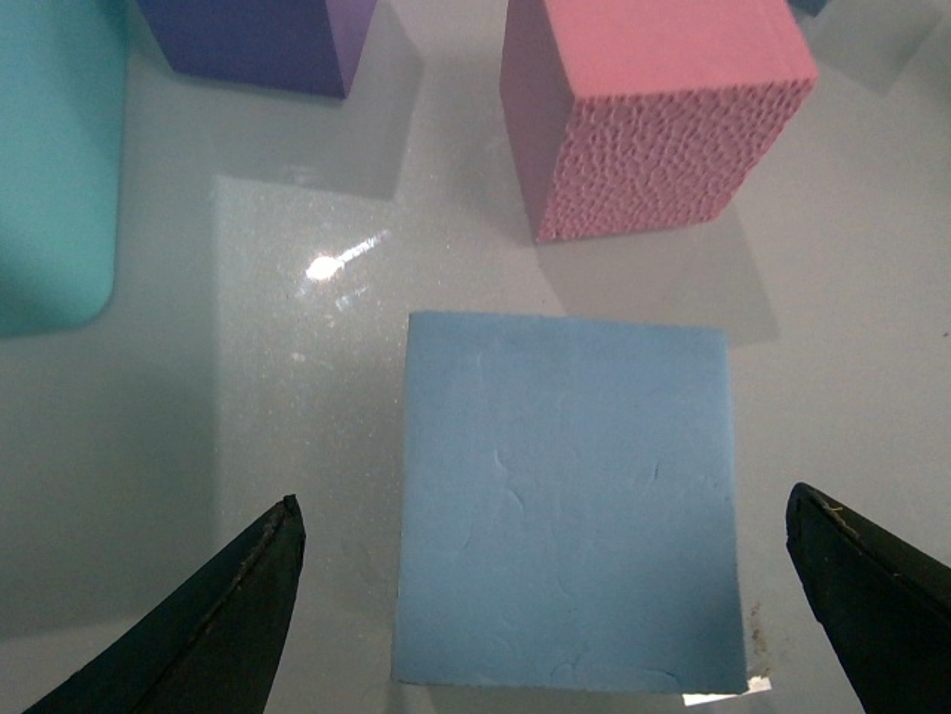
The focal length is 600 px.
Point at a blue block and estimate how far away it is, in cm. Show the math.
Position in the image: (568, 448)
Opposite edges: (568, 687), (584, 320)
Apparent size = sqrt((584 - 568)^2 + (687 - 320)^2) = 367 px
True size ≈ 5.8 cm
Depth = focal length * true size / apparent size = 600 * 5.8 / 367 = 9.5 cm
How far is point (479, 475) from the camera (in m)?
0.095
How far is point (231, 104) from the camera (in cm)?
19.6
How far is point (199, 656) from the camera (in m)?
0.069
